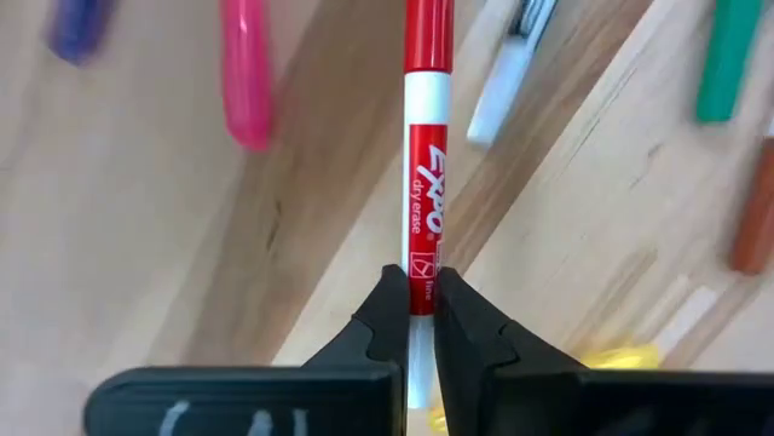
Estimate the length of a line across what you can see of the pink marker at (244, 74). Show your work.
Actual size: about 1.4 cm
Opposite edges: (223, 75), (270, 74)
Size in pixels = sqrt((270 - 223)^2 + (75 - 74)^2) = 47 px
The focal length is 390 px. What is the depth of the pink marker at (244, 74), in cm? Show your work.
Depth = focal length * actual size / size in pixels = 390 * 1.4 / 47 = 11.6 cm
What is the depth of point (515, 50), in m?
0.120
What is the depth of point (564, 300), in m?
0.146
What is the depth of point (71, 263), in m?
0.142
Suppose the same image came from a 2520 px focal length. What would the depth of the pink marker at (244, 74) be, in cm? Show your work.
Depth = focal length * actual size / size in pixels = 2520 * 1.4 / 47 = 75.1 cm
